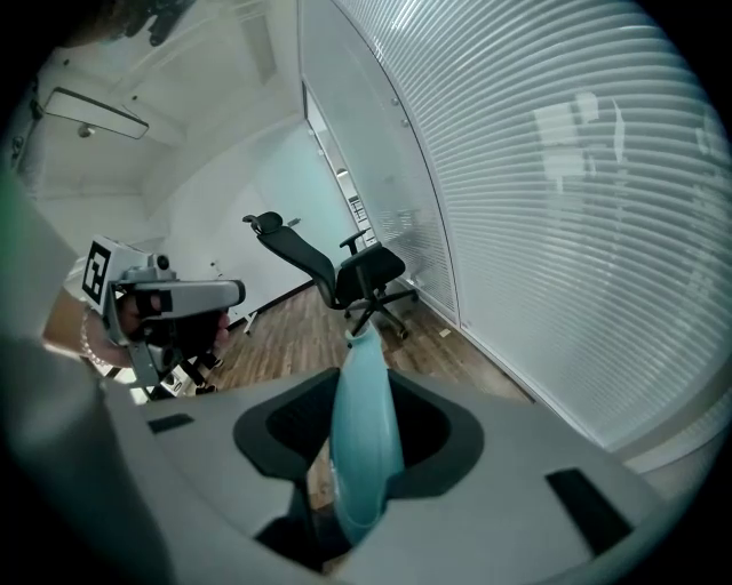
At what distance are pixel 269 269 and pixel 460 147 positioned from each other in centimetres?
270.9

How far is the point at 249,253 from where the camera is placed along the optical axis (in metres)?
2.279

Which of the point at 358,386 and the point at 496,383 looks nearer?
the point at 358,386

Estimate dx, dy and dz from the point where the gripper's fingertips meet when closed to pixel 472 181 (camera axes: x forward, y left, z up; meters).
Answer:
(0.338, -0.348, 0.395)

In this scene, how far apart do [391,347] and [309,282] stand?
202.2cm

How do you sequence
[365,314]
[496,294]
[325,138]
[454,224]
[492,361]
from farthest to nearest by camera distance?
[325,138]
[365,314]
[492,361]
[454,224]
[496,294]

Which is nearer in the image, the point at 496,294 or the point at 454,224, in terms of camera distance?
the point at 496,294

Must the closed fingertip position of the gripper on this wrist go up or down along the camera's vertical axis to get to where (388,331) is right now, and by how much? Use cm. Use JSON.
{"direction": "down", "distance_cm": 26.9}

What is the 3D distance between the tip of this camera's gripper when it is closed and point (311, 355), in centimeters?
139.8

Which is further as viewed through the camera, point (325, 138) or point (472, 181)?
point (325, 138)

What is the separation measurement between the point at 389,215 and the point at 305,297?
70.51 inches

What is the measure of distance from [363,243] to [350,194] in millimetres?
801

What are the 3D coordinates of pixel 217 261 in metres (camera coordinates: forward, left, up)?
(2.171, 2.303, 0.419)

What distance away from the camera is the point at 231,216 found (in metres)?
2.020

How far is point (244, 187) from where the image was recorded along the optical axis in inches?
76.07

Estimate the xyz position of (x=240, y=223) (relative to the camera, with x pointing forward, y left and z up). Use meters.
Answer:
(2.095, 1.826, 0.944)

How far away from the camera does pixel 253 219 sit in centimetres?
86.4

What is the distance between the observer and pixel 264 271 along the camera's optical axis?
2.436 meters

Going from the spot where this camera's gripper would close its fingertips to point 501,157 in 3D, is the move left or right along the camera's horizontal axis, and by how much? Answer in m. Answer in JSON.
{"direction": "right", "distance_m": 0.359}

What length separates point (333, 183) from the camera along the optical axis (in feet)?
7.303

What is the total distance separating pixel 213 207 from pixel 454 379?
335.1 centimetres

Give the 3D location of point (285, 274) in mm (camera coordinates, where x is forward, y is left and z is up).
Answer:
(2537, 1261, 207)

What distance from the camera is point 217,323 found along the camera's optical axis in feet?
0.515

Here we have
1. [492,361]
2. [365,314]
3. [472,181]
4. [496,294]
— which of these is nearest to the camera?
[472,181]

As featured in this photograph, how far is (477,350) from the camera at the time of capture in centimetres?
81.1

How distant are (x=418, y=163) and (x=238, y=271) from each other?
9.193ft

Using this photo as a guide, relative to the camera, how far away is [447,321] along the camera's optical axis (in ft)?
3.479
